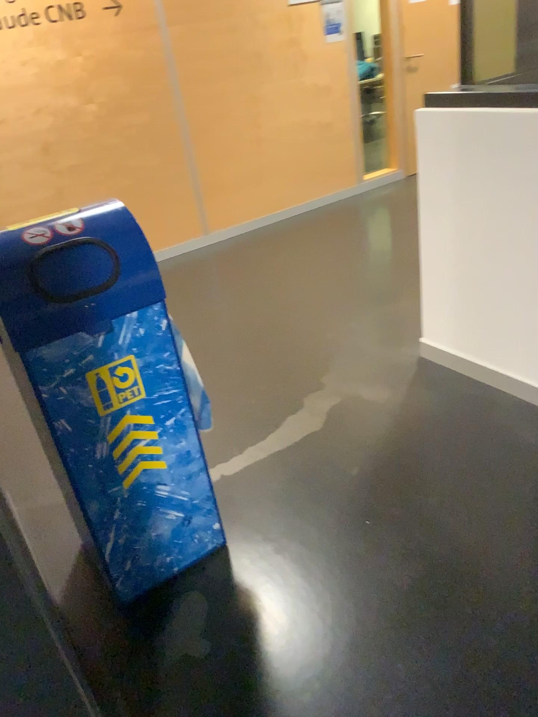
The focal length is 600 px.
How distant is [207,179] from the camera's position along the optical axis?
15.4ft

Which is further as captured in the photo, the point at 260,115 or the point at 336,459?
the point at 260,115

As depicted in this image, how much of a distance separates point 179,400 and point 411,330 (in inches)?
65.1

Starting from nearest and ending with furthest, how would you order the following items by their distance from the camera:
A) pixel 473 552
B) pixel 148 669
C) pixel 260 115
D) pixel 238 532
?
pixel 148 669 < pixel 473 552 < pixel 238 532 < pixel 260 115

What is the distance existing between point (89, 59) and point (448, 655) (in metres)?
4.02

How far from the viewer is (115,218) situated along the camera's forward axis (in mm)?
1459

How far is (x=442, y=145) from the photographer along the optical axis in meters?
2.18

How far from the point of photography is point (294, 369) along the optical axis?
9.18ft

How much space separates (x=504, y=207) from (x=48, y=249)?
1.52m

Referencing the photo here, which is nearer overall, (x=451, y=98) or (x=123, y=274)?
(x=123, y=274)

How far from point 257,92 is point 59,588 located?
4084mm

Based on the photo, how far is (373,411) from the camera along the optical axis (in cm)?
241

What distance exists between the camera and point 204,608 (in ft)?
5.51

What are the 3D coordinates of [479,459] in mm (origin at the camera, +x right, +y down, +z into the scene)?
(728, 374, 2053)

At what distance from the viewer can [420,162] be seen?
230 cm

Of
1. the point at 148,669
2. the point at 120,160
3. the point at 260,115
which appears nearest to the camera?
the point at 148,669

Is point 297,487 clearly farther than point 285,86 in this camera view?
No

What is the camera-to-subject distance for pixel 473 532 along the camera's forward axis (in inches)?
69.7

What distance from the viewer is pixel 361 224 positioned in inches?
182

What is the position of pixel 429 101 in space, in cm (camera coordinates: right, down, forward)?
(59, -91, 218)

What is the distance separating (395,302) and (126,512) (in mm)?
2094

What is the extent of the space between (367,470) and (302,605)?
59 centimetres

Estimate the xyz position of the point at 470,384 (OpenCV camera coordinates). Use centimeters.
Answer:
(84, 14, 247)
